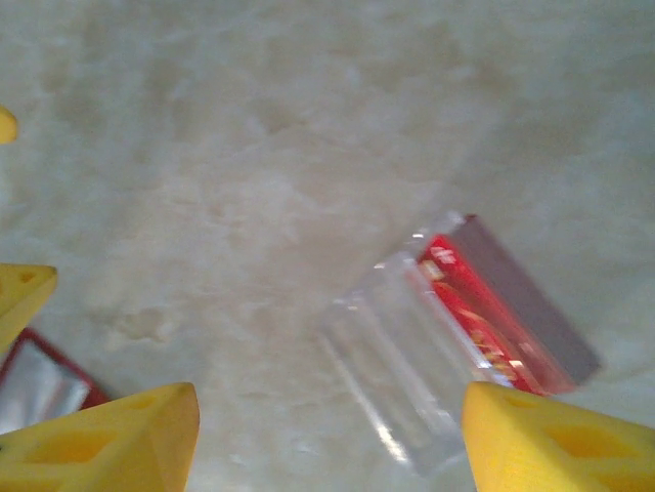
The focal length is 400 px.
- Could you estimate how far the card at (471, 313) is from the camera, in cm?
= 20
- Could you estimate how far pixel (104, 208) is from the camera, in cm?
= 36
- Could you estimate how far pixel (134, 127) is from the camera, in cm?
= 36
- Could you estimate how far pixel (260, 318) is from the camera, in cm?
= 30
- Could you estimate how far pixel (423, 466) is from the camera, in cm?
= 25
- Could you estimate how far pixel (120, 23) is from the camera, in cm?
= 39
